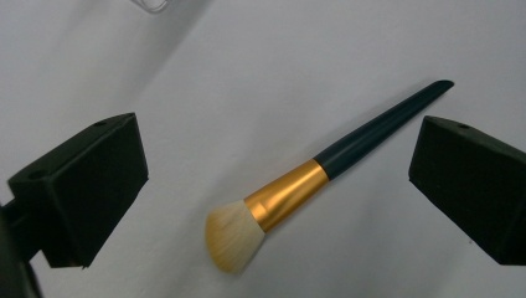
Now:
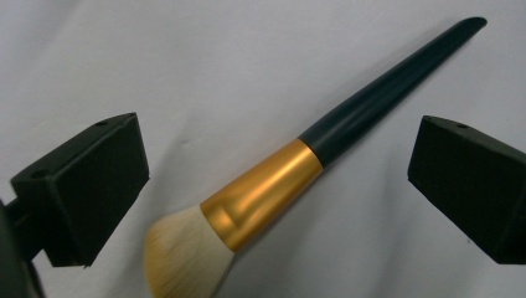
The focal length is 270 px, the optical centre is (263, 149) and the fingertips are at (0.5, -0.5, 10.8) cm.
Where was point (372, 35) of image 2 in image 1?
[371, 87]
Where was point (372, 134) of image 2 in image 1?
[368, 158]
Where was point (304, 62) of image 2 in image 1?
[320, 104]
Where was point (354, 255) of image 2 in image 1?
[351, 245]
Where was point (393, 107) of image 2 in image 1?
[384, 139]
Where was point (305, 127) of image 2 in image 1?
[319, 151]
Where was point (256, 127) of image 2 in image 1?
[283, 148]
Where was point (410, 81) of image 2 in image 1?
[396, 122]
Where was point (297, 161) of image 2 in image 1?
[312, 174]
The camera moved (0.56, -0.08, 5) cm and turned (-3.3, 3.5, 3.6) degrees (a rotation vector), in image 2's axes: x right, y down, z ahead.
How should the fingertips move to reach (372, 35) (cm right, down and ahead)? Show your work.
Match in image 1: (371, 87)
Lens distortion: small
Corrected for the turn = (371, 87) rotated by (3.3, -3.5, -3.6) degrees = (349, 66)
Parallax in y = 66 − 35 = 31 px
Pixels from centre = 66 − 149 = -83 px
Depth = (focal length × move down − pixels from centre × move ahead) ÷ parallax = (270 × (-0.08) − (-83) × 5) ÷ 31 = (-21.6 − (-415)) ÷ 31 = 393.4 ÷ 31 = 12.7 cm
Right of the camera = (x − centre x) × depth ÷ focal length = (372 − 263) × 12.7 ÷ 270 = 5.1 cm
Down from the camera = (y − centre y) × depth ÷ focal length = (35 − 149) × 12.7 ÷ 270 = -5.4 cm
From the fingertips = (right, down, depth) − fingertips = (5.1, -5.4, 12.7) − (0.5, -0.5, 10.8) = (4.6, -4.9, 1.9) cm
Between the fingers? no
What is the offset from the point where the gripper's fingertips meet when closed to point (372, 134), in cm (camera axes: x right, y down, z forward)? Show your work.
Match in image 1: (368, 158)
Lens distortion: small
Corrected for the turn = (368, 158) rotated by (3.3, -3.5, -3.6) degrees = (349, 136)
Parallax in x = 349 − 372 = -23 px
Pixels from centre = 349 − 263 = 86 px
Depth = (focal length × move right − pixels from centre × move ahead) ÷ parallax = (270 × 0.56 − 86 × 5) ÷ (-23) = (151.2 − 430) ÷ (-23) = -278.8 ÷ (-23) = 12.1 cm
Right of the camera = (x − centre x) × depth ÷ focal length = (372 − 263) × 12.1 ÷ 270 = 4.9 cm
Down from the camera = (y − centre y) × depth ÷ focal length = (134 − 149) × 12.1 ÷ 270 = -0.7 cm
From the fingertips = (right, down, depth) − fingertips = (4.9, -0.7, 12.1) − (0.5, -0.5, 10.8) = (4.4, -0.2, 1.3) cm
Between the fingers? maybe
